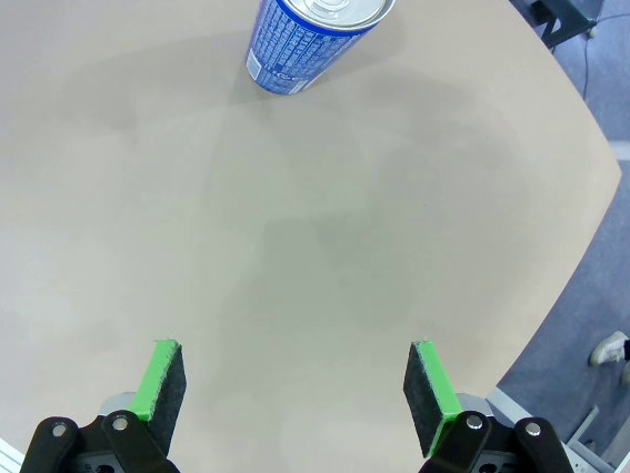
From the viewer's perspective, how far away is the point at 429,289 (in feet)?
1.030

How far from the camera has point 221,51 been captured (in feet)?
0.824

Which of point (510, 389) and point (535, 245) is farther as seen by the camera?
point (510, 389)

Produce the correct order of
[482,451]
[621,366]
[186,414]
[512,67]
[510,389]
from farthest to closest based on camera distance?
[621,366]
[510,389]
[512,67]
[186,414]
[482,451]

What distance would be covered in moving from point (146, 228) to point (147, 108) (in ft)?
0.270

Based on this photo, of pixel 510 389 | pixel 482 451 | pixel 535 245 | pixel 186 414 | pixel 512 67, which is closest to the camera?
pixel 482 451

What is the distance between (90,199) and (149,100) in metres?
0.079

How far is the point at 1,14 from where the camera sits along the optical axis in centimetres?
20.3

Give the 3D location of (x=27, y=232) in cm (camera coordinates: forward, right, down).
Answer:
(23.6, -20.6, -0.5)

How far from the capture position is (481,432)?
8.2cm

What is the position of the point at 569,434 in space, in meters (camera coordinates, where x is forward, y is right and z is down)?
(1.632, 1.361, 1.030)

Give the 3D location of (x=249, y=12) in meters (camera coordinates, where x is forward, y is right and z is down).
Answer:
(0.251, -0.045, -0.159)

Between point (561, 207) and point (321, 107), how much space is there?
251 mm

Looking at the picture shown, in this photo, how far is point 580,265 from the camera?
1.447m

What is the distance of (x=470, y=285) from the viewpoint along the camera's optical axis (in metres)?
0.324

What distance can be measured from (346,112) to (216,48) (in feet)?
0.337

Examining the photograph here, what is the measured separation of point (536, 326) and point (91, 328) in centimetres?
39.8

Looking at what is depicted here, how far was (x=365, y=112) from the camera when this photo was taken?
281 mm

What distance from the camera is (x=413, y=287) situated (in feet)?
1.018

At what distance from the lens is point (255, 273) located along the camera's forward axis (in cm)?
27.9

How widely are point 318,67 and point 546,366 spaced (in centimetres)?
175.4

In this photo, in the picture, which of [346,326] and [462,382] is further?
[462,382]

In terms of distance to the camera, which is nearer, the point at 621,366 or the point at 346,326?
the point at 346,326
